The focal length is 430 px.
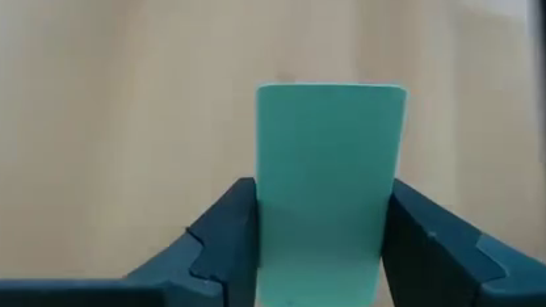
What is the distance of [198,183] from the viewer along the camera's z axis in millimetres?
178

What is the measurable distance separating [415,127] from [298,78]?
63mm

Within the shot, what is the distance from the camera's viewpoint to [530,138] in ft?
0.732

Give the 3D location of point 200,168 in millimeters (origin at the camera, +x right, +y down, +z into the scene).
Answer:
(-30, 6, 179)

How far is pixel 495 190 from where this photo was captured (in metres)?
0.210

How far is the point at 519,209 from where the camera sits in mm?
210

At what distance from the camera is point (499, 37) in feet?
0.775

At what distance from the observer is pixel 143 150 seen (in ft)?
0.576

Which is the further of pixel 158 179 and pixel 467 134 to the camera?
pixel 467 134

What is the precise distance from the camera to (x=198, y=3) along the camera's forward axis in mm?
198

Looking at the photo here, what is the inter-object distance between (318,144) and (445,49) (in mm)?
169

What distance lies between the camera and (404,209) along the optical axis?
3.41 inches

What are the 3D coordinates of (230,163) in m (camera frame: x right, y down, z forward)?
(-0.018, 0.004, 0.183)

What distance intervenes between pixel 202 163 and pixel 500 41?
0.182 metres

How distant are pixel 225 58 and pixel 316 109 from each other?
0.118 m

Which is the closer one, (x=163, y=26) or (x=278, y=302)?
(x=278, y=302)

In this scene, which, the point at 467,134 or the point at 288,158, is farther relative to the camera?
the point at 467,134
